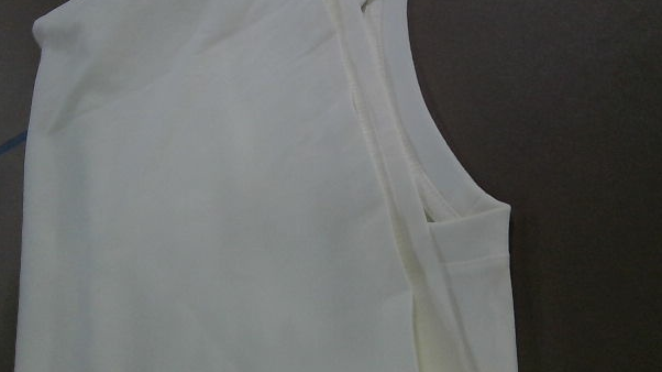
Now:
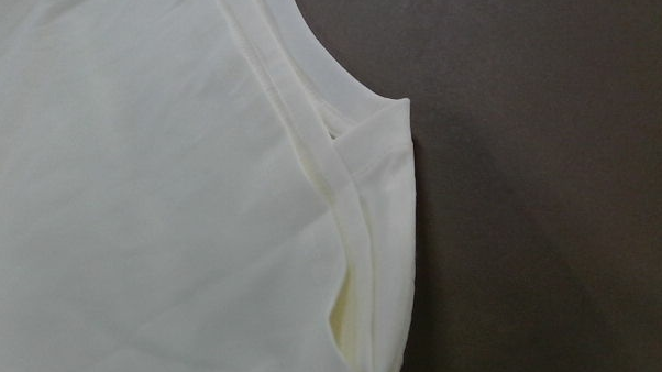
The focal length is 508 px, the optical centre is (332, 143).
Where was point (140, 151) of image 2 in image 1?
[259, 189]
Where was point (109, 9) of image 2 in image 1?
[252, 48]
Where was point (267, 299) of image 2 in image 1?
[345, 356]
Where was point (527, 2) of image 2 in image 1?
[655, 112]
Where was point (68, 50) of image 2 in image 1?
[215, 81]
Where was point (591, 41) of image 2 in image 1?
out of view
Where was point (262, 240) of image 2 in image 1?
[348, 299]
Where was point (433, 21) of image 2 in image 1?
[548, 114]
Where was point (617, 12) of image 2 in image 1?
out of view
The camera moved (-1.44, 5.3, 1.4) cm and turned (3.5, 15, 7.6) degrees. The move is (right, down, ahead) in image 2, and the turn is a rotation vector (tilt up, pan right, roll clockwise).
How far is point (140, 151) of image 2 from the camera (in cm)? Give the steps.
Match in image 1: (259, 189)
Lens distortion: small
Without the rotation = (259, 189) rotated by (-3.5, -15, -7.6) degrees = (123, 245)
Disparity in y = 245 - 151 = 94 px
Pixels from centre = 245 - 143 = 102 px
Depth = (focal length · move down - pixels from centre · move ahead) / disparity = (508 · 5.3 - 102 · 1.4) / 94 = (2692.4 - 142.8) / 94 = 2549.6 / 94 = 27.1 cm
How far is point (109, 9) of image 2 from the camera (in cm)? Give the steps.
Match in image 1: (252, 48)
Lens distortion: small
Without the rotation = (252, 48) rotated by (-3.5, -15, -7.6) degrees = (97, 95)
Disparity in y = 95 - 9 = 86 px
Pixels from centre = 95 - 143 = -48 px
Depth = (focal length · move down - pixels from centre · move ahead) / disparity = (508 · 5.3 - (-48) · 1.4) / 86 = (2692.4 - (-67.2)) / 86 = 2759.6 / 86 = 32.1 cm
